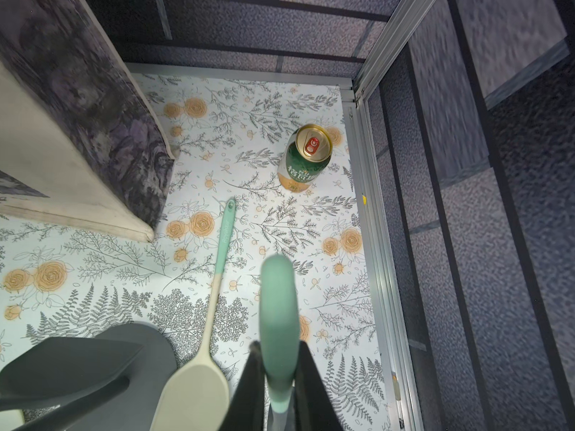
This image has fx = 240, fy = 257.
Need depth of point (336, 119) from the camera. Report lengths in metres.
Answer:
The distance between the lens and point (336, 119) is 0.502 meters.
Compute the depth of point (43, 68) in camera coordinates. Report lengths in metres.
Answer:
The estimated depth of point (43, 68) from the camera is 0.202 meters.
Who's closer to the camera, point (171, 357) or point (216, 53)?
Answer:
In the comparison between point (171, 357) and point (216, 53), the closer to the camera is point (171, 357).
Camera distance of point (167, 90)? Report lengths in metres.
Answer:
The camera sees point (167, 90) at a depth of 0.434 meters.
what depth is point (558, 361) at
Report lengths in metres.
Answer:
From the lens, point (558, 361) is about 0.253 meters away.
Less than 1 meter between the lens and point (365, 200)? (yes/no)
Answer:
yes
